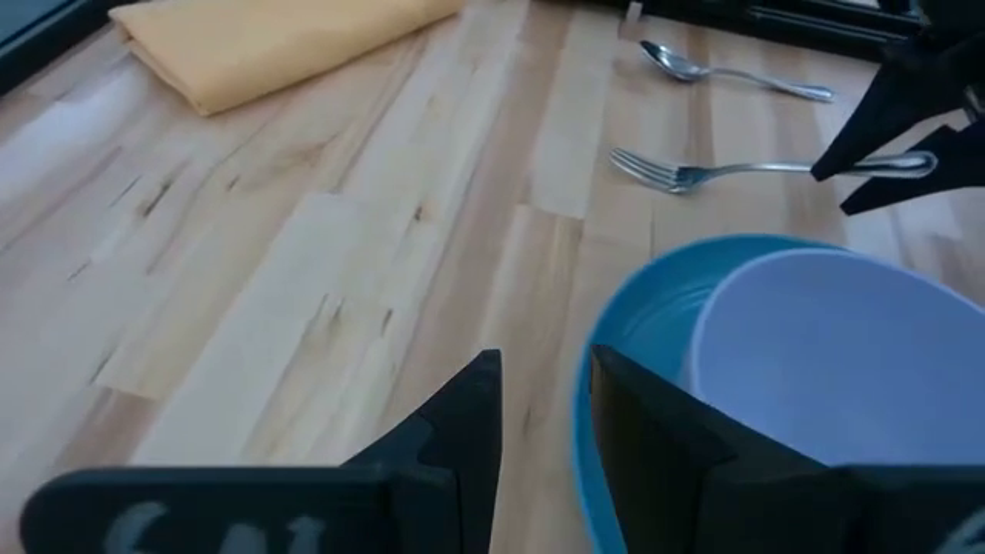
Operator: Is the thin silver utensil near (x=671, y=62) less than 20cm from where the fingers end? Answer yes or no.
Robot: no
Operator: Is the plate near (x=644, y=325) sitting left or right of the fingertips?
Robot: right
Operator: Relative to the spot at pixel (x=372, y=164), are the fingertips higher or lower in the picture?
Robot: lower
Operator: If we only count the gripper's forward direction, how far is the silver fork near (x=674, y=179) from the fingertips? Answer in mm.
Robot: 261mm
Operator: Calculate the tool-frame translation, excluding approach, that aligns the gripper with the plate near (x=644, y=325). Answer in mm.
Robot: 66mm right, then 55mm down
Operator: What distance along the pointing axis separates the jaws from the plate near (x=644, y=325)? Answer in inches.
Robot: 5.6in
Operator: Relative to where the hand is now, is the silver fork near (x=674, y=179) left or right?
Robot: right
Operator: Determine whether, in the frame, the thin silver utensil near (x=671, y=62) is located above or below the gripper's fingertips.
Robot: above
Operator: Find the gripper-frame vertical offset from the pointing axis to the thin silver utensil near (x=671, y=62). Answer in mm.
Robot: 88mm up
